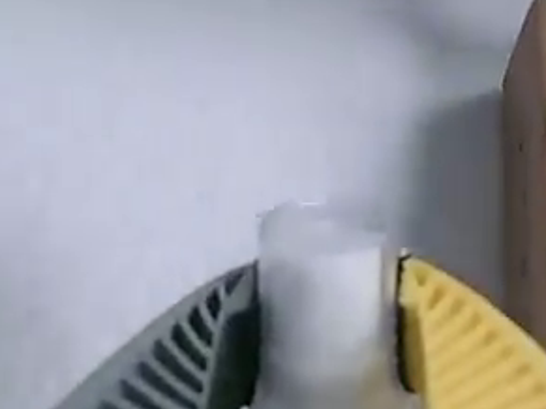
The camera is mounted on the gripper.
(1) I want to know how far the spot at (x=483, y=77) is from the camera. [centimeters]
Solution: Looks like 31.3 cm.
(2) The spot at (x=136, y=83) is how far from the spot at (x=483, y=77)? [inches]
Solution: Roughly 5.1 in in a straight line.
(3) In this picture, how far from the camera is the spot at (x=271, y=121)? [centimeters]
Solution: The spot at (x=271, y=121) sits about 30.8 cm away.
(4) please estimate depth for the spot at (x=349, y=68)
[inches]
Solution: Close to 12.5 in.
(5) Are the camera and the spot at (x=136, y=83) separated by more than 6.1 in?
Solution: yes
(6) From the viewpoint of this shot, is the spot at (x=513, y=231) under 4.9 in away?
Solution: no
